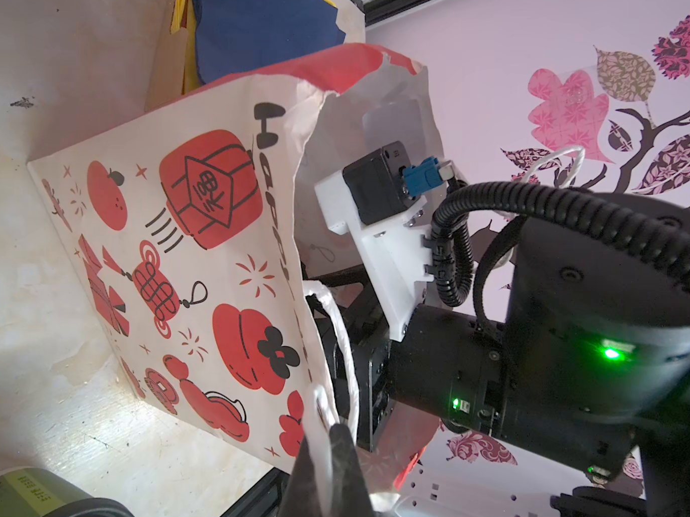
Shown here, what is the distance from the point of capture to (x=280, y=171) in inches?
4.49

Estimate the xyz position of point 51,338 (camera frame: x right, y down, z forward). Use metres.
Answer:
(-0.230, 0.058, 0.248)

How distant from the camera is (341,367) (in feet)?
0.57

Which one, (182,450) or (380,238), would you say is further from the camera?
(182,450)

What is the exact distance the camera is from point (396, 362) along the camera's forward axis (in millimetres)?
190

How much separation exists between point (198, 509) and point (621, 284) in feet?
1.44

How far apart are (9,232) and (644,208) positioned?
0.36 metres

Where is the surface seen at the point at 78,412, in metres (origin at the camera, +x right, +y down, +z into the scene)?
(-0.221, 0.119, 0.265)

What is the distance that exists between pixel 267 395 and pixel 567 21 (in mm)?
727

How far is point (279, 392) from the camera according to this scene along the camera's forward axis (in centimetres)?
18.0

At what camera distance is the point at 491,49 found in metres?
0.65

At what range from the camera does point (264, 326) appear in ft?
0.55

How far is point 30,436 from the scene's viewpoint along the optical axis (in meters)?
0.24

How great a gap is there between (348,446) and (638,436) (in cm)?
14.4

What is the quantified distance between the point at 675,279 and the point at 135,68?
39.1cm

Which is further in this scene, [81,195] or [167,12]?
[167,12]

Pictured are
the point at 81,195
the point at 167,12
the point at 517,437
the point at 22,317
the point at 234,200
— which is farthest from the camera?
the point at 167,12

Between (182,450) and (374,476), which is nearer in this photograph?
(374,476)

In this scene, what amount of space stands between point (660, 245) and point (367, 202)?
0.11 metres

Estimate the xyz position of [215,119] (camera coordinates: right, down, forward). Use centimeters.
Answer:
(-5.2, -5.1, 13.0)

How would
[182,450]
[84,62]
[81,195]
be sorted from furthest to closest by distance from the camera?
[182,450] → [84,62] → [81,195]

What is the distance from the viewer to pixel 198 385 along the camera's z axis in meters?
0.22

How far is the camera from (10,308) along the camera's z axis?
22.7cm
